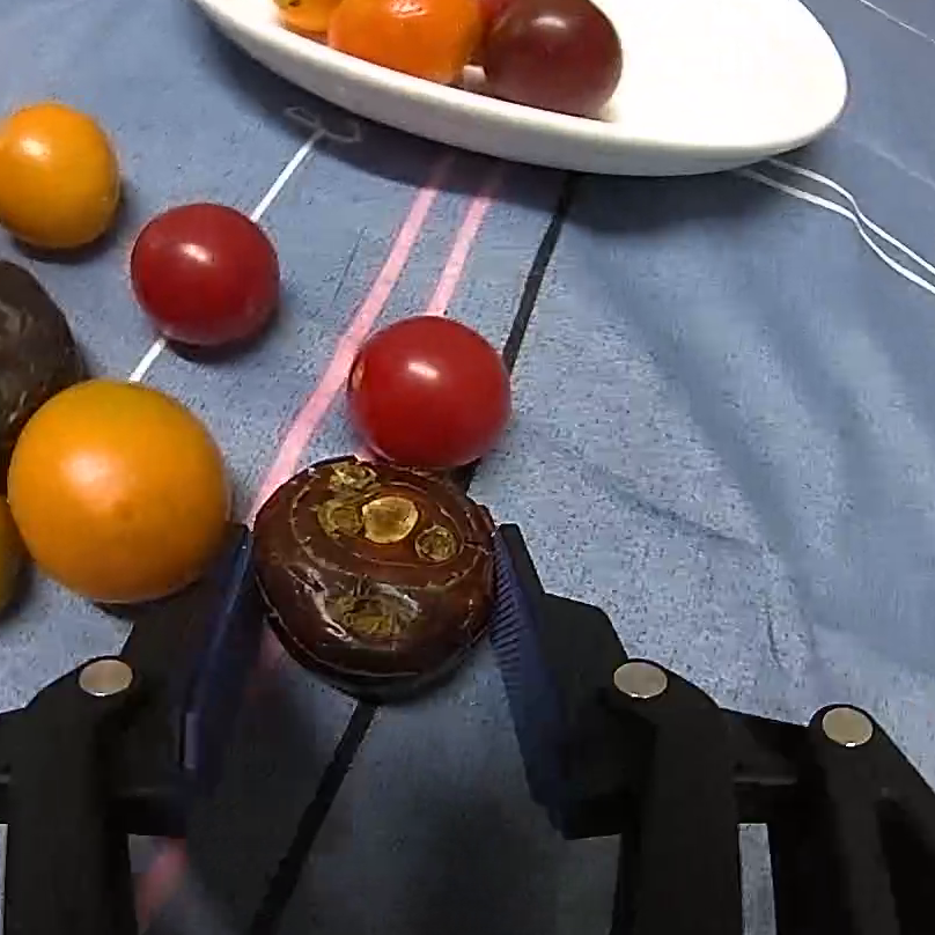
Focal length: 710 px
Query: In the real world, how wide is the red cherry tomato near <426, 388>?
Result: Probably around 2.9 cm.
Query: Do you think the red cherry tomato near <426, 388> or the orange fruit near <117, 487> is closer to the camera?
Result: The orange fruit is closer to the camera.
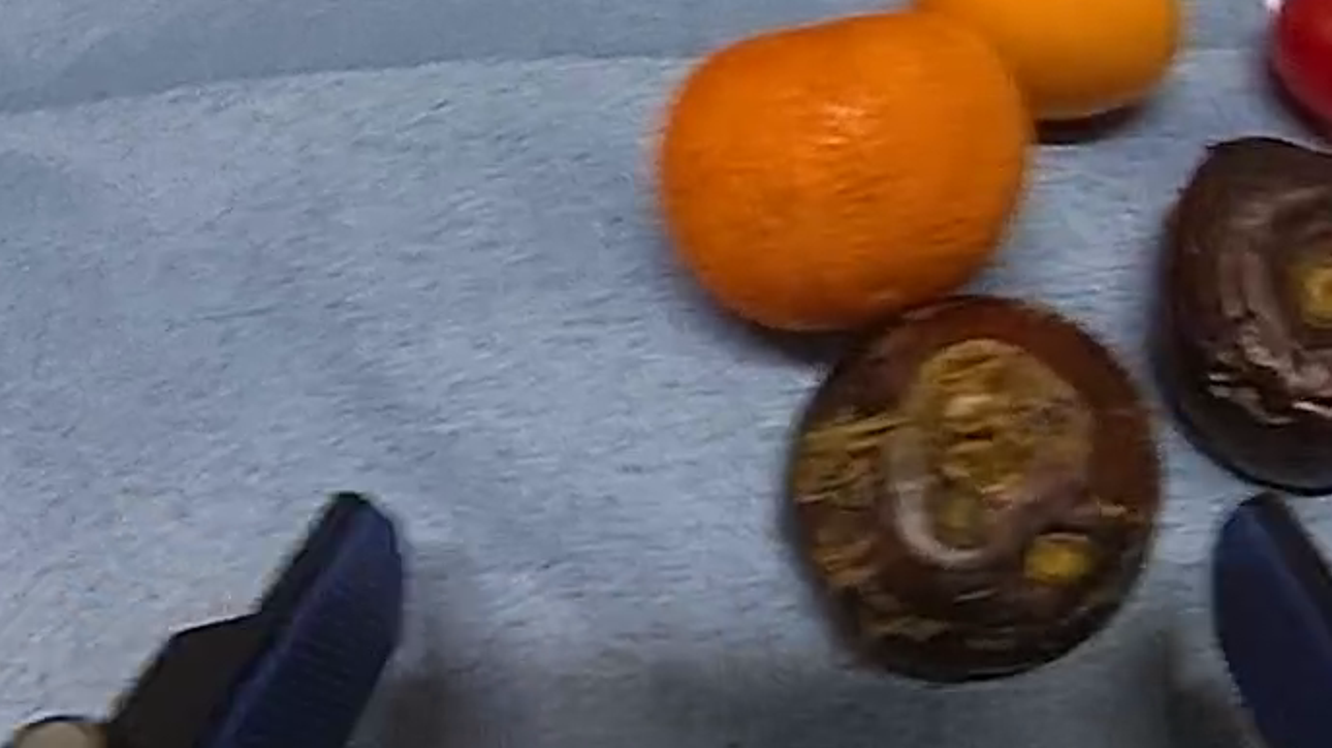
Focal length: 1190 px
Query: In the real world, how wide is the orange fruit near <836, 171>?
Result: Probably around 4.2 cm.
